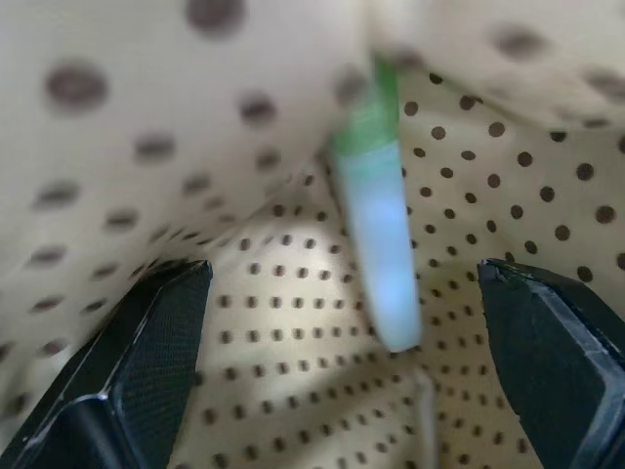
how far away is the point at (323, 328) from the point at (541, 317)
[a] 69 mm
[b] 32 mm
a
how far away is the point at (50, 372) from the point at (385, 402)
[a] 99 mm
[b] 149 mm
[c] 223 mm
a
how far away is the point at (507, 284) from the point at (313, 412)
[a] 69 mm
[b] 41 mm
a
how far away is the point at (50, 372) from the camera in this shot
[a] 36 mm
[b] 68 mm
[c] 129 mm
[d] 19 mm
b
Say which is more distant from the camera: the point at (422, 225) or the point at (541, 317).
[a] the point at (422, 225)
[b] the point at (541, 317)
a
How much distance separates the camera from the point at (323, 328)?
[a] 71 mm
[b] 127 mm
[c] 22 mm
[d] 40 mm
b
